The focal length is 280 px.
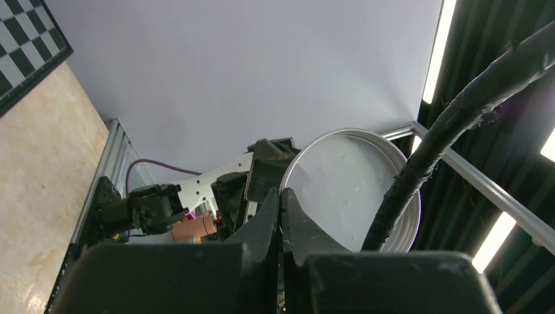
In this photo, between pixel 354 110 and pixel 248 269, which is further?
pixel 354 110

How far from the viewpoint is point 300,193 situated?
0.505ft

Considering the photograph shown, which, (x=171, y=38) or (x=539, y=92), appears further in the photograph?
(x=539, y=92)

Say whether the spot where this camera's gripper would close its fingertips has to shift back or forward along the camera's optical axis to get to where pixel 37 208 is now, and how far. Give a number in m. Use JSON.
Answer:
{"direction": "forward", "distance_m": 0.241}

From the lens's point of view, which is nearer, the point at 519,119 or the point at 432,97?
the point at 519,119

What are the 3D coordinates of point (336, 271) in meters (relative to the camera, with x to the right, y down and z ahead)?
(0.006, 0.013, 0.033)

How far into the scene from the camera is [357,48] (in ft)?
2.579

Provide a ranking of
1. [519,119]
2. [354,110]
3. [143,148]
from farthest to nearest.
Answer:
1. [519,119]
2. [354,110]
3. [143,148]

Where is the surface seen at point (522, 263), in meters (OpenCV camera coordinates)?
(1.911, 0.850, 2.222)

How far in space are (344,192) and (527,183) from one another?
2.635m

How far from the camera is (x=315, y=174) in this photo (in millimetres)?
159

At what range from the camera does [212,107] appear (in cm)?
78.6

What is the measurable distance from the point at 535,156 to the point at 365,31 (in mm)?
2025

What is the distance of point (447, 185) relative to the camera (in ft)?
9.596

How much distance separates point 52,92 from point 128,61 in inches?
7.60

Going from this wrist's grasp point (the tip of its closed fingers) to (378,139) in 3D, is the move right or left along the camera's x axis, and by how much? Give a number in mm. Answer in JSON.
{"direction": "right", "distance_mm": 56}

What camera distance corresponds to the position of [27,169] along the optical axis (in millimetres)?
392

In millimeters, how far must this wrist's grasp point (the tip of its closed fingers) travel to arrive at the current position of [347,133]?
52

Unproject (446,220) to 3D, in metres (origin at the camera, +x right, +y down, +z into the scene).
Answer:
(1.784, 0.694, 3.054)

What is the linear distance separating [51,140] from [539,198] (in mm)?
2688

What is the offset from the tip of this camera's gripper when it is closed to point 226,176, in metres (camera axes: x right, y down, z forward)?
(-0.084, 0.011, 0.282)

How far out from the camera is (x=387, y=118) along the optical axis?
0.975 meters

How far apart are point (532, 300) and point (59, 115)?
3.173 meters

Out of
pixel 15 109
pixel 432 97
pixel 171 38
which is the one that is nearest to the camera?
pixel 15 109

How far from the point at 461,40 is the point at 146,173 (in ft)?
8.789

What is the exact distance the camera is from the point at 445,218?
3.060m

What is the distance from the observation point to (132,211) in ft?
1.688
